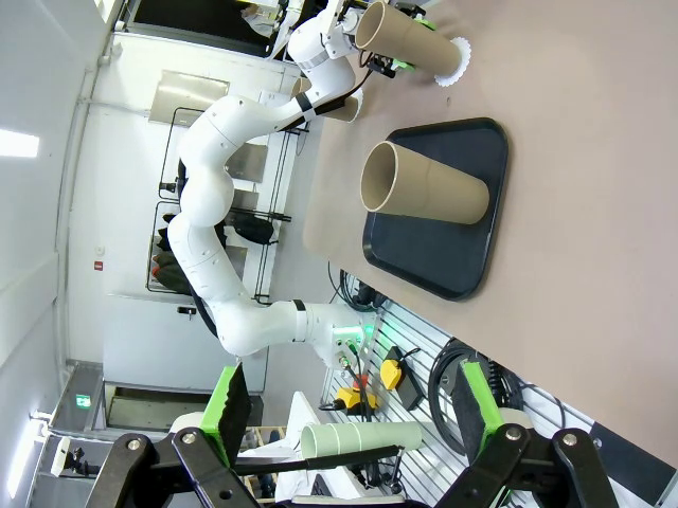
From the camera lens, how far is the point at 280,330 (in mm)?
940

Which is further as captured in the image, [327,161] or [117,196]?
[117,196]

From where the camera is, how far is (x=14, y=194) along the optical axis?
7.175 feet

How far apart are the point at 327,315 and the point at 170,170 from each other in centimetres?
362.2

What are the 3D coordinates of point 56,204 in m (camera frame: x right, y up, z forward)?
(-2.951, 0.617, 3.184)

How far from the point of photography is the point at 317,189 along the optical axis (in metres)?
1.097

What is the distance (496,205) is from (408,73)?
40.0cm

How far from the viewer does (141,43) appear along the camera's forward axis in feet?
11.218

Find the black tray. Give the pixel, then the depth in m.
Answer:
(450, 254), 0.551 m

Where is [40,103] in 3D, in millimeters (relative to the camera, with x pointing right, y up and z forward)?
(-2469, 1328, 2255)

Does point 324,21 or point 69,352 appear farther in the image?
point 69,352

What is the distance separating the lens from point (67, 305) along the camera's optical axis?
3727 mm

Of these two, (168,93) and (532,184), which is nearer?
(532,184)

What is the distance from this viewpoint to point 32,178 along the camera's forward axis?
2478 millimetres

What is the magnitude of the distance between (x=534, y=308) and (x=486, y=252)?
0.101 meters

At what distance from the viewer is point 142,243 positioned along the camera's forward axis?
393.6 centimetres

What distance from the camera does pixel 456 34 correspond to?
22.37 inches

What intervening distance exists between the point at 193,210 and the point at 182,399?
4.574 metres
